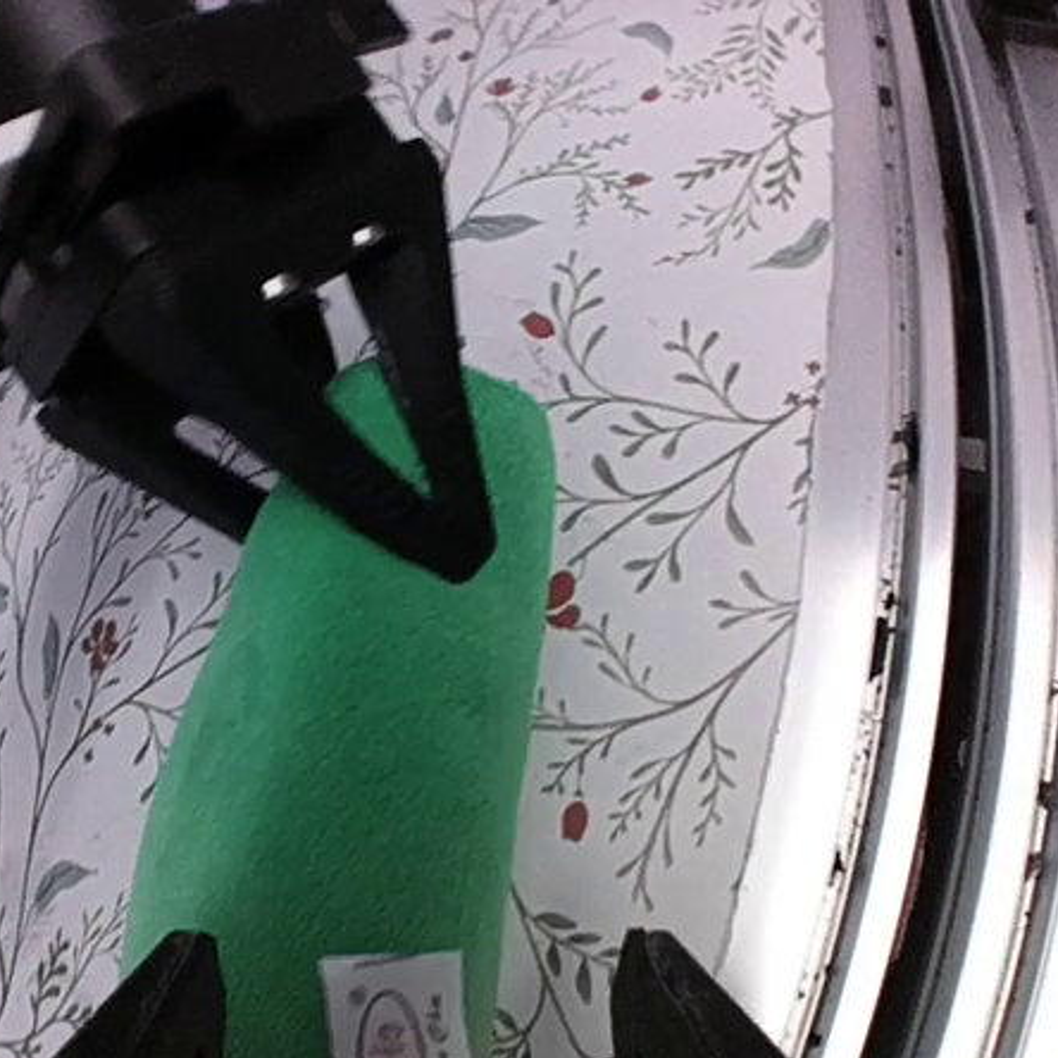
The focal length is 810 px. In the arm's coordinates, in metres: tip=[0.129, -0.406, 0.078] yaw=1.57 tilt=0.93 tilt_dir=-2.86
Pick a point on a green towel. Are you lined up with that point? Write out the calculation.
Green towel: pixel (334, 811)
Where the gripper would land if it went straight down: (479, 958)
Offset right in the picture ≈ -0.017 m
Offset up in the picture ≈ 0.023 m
Picture right, in the arm's axes = (cos(yaw), sin(yaw)) = (cos(1.57), sin(1.57)) = (0.001, 1.000)
Picture up, in the arm's axes = (-sin(yaw), cos(yaw)) = (-1.000, 0.001)
Move = offset right · picture right + offset up · picture up = -0.017 · (0.001, 1.000) + 0.023 · (-1.000, 0.001) = (-0.023, -0.017) m
Goal = tip + move = (0.129, -0.406) + (-0.023, -0.017) = (0.106, -0.423) m
Length of the move = √((-0.023)² + (-0.017)²) = 0.029 m
Lined up (within 0.02 m)? 0.029 ≥ 0.02, so no
